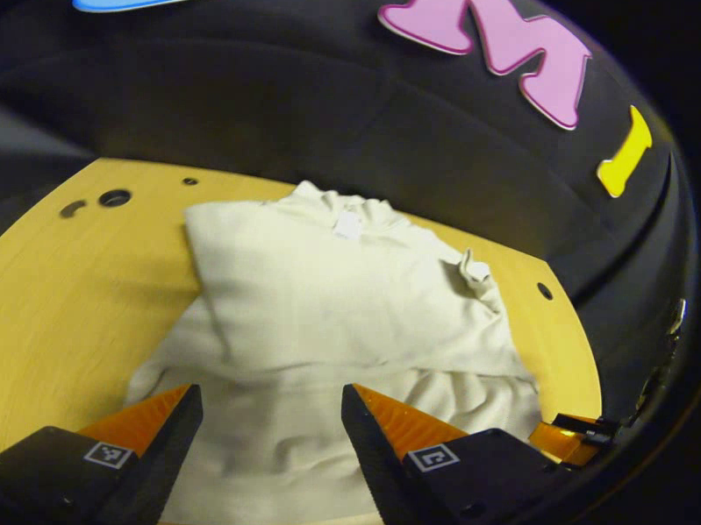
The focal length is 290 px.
**Question:** Report the point-to-point distance between the wooden table near column 49, row 314 and point column 484, row 331. Use millimetres.
**Answer:** About 506 millimetres.

**Question:** Determine whether the wooden table near column 49, row 314 is located at a distance greater than 80 millimetres from the camera. (Y/N)
**Answer:** Y.

**Question:** Which is farther away in this picture, point column 75, row 408 or the cream garment near column 331, row 314?
**Answer:** The cream garment near column 331, row 314.

**Question:** Determine whether point column 189, row 336 is located at a distance greater than 100 millimetres from the camera. (Y/N)
**Answer:** Y.

**Question:** I'd like the distance from the camera to point column 209, row 75. Use millimetres.
**Answer:** About 239 millimetres.

**Question:** which is deeper point column 484, row 331 or point column 286, row 287
**Answer:** Point column 484, row 331.

**Question:** How far is point column 168, row 162 from where the picture was taken (millimetres)?
**Answer:** About 370 millimetres.

**Question:** Is point column 269, row 182 at less than 190 millimetres from the camera? (Y/N)
**Answer:** N.

